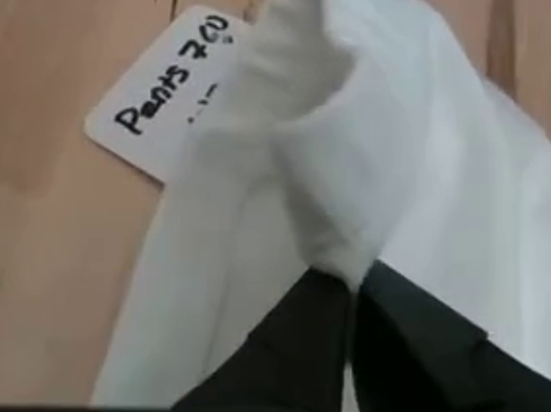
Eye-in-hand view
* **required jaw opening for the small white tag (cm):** 2.2
